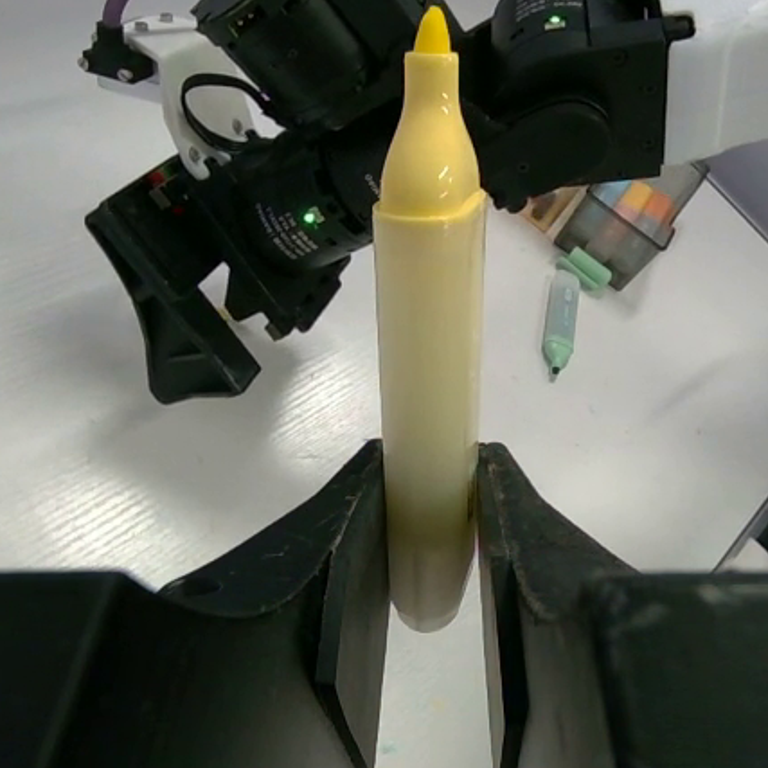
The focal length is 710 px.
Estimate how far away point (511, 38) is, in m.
0.253
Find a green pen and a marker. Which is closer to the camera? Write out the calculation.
Green pen: pixel (563, 286), depth: about 57.6 cm
Marker: pixel (432, 200), depth: about 9.5 cm
Compare the depths: 9.5 < 57.6
Closer to the camera: marker
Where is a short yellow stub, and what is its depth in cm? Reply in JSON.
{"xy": [432, 42], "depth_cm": 9.5}
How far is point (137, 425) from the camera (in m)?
0.385
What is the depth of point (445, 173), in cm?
9.5
